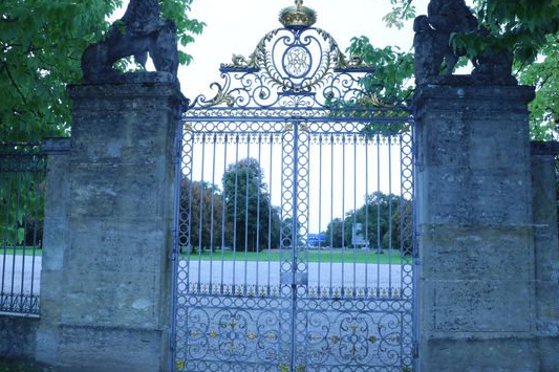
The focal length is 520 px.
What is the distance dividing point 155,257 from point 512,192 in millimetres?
3922

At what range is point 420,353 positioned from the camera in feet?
18.8

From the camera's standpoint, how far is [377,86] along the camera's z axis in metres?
6.45

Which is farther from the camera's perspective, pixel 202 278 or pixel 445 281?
pixel 202 278

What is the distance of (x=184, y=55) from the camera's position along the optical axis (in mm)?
9465

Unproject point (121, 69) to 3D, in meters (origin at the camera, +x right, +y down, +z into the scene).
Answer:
(-2.76, -2.03, 9.04)

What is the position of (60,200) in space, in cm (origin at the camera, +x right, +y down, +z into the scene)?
(-256, 17, 608)

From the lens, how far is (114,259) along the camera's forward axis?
228 inches

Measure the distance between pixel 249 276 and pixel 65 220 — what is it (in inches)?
455

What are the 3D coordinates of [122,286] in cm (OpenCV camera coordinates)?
(-173, 111, 575)

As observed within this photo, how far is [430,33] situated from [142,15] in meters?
3.39

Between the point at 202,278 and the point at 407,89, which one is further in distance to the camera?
the point at 202,278

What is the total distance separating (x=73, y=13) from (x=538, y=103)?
26.3 feet

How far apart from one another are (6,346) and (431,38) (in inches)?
238

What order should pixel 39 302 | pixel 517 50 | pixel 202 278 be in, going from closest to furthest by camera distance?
pixel 517 50
pixel 39 302
pixel 202 278

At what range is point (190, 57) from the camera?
378 inches

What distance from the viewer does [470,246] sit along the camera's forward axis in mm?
5541

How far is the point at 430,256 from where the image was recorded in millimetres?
5552

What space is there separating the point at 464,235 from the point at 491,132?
1162 mm

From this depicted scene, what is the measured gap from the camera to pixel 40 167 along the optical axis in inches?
250

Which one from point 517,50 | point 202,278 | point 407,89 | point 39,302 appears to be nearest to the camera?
point 517,50

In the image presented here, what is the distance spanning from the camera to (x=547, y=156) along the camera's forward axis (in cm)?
579
